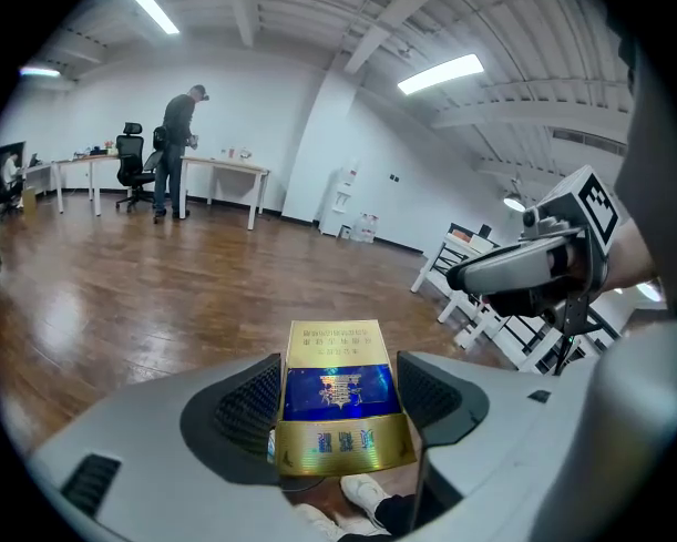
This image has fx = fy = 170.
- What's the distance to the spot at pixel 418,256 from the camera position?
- Roughly 369.8cm
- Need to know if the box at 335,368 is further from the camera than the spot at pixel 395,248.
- No
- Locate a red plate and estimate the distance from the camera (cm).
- No red plate visible
